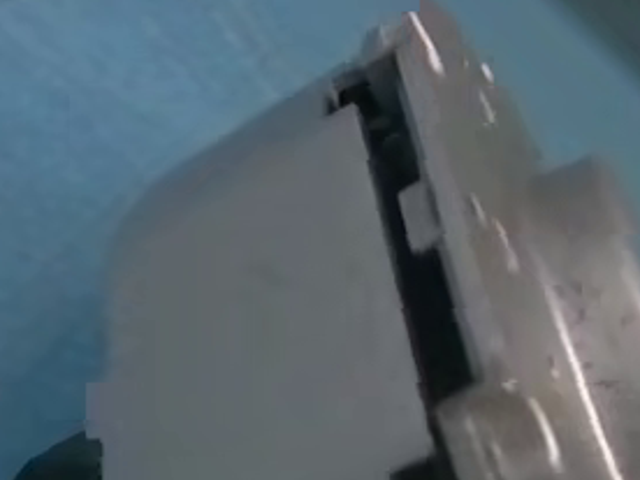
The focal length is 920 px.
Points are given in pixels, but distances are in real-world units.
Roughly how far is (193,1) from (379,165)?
0.137m

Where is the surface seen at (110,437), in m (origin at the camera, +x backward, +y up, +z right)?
(-0.071, -0.015, -0.016)

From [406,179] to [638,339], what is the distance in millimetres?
22

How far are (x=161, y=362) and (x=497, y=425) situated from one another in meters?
0.027

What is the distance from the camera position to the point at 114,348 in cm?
7.5

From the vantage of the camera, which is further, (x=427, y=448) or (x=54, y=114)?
(x=54, y=114)

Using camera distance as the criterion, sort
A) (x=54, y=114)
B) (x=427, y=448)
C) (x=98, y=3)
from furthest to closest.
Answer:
(x=98, y=3)
(x=54, y=114)
(x=427, y=448)

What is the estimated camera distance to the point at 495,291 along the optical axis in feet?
0.211

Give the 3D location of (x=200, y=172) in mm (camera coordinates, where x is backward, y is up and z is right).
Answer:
(-84, 6, -10)

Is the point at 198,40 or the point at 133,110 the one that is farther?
the point at 198,40

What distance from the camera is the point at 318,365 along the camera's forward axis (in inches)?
2.55

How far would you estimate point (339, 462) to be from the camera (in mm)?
61

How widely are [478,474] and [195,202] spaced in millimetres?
35

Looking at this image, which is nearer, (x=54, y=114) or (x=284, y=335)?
(x=284, y=335)

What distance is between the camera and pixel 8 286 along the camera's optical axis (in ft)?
0.402

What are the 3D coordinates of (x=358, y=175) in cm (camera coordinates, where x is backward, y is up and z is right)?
(-7.1, 0.5, 0.3)

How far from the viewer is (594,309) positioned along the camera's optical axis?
68 mm

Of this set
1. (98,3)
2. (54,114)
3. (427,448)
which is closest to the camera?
(427,448)

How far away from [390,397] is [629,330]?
2.0 cm

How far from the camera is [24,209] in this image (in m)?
0.133

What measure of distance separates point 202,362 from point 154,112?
4.08 inches

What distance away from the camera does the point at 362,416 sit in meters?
0.061

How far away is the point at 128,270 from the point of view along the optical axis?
0.079m
